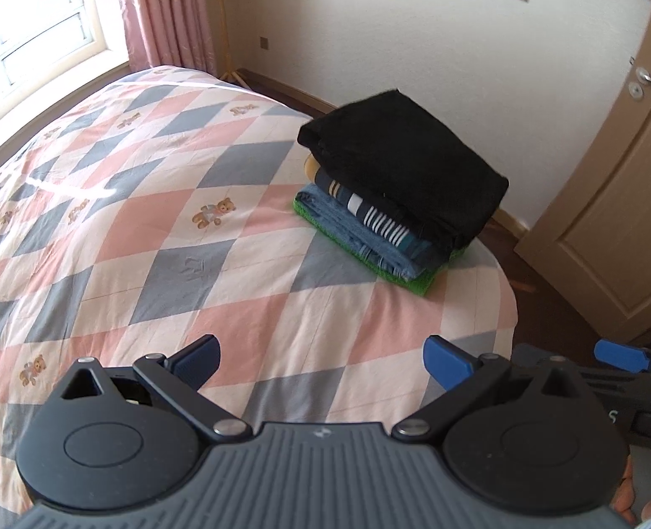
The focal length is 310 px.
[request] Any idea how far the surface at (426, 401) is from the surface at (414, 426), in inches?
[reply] 13.8 inches
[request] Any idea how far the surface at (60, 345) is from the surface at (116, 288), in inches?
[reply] 6.2 inches
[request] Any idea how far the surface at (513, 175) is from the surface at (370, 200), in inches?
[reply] 45.0 inches
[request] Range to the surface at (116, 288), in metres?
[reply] 0.433 metres
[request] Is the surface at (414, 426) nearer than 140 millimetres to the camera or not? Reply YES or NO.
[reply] YES
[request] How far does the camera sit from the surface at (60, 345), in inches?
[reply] 15.0 inches
